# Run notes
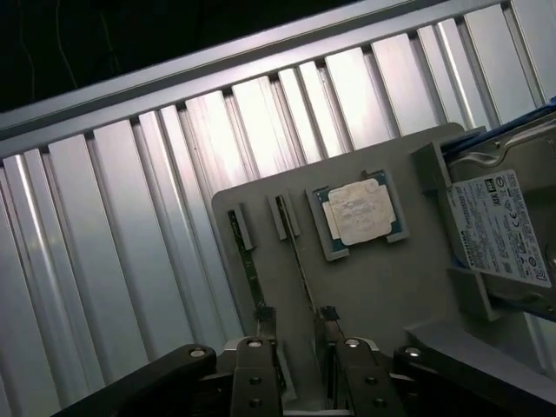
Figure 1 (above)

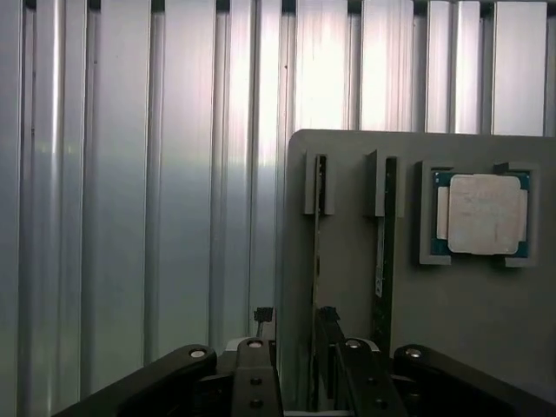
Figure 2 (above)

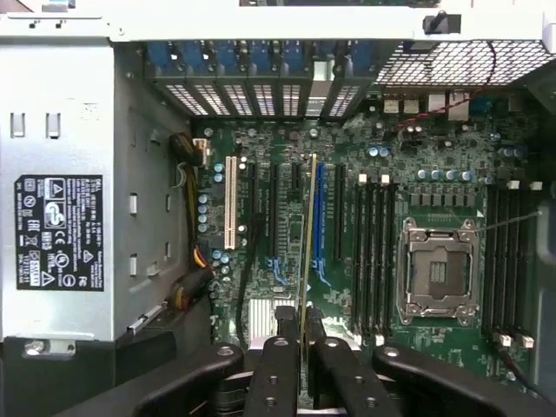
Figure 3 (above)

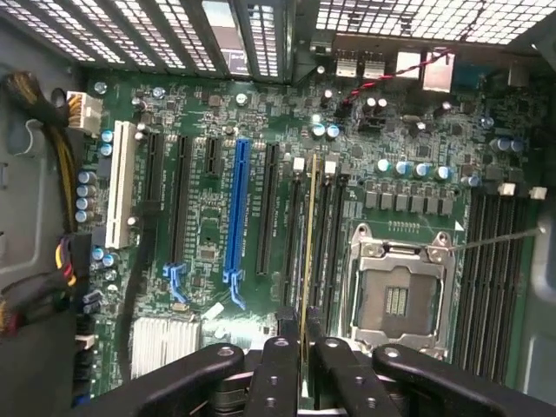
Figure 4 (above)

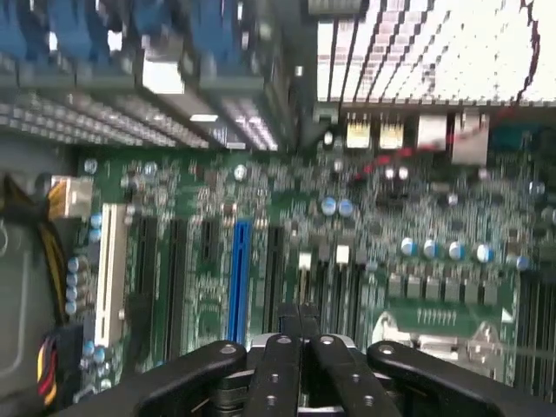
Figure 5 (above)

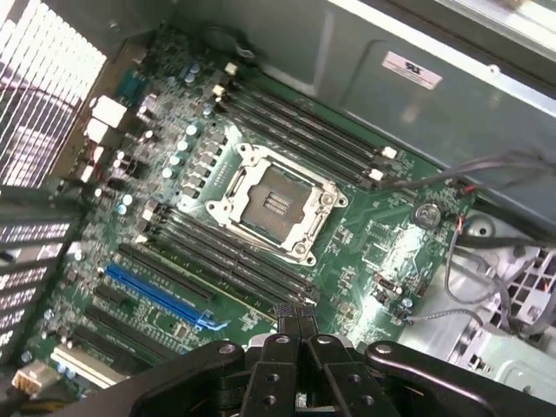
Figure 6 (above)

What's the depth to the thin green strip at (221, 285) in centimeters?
The thin green strip at (221, 285) sits about 29.1 cm away.
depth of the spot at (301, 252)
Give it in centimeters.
Approximately 28.4 cm.
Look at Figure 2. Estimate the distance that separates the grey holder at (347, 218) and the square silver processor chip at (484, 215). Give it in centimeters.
About 7.2 cm apart.
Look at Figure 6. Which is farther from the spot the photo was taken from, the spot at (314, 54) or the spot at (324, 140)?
The spot at (324, 140) is further.
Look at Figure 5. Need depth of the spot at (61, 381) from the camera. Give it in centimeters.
It's roughly 20.2 cm from the lens.
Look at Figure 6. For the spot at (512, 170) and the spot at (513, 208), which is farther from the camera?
It's the spot at (513, 208).
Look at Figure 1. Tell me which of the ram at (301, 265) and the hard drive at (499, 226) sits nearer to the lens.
Pretty sure it's the hard drive.
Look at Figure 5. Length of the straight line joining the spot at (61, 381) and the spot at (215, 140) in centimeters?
Around 17.1 cm.
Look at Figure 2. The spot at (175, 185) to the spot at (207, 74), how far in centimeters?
That's roughly 6.9 cm.
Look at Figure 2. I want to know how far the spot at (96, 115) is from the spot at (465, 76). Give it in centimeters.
It comes to 22.2 cm.
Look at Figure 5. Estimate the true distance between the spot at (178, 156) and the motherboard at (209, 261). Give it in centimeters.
I get 7.0 cm.
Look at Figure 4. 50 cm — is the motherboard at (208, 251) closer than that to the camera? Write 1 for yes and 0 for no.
1
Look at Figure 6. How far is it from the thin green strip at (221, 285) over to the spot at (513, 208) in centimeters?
Around 25.7 cm, point to point.
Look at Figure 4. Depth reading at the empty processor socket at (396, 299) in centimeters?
23.9 cm or so.
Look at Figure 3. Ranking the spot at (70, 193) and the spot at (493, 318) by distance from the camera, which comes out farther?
the spot at (493, 318)
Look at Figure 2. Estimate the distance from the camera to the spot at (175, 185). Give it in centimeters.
20.3 cm from the camera.
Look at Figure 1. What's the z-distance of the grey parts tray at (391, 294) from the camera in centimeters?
Roughly 25.9 cm.
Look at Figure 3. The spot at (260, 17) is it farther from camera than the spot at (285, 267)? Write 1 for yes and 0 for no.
0
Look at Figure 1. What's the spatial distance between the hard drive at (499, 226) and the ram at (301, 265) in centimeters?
It's about 13.1 cm.
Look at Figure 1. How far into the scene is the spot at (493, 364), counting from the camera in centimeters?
About 17.3 cm from the camera.
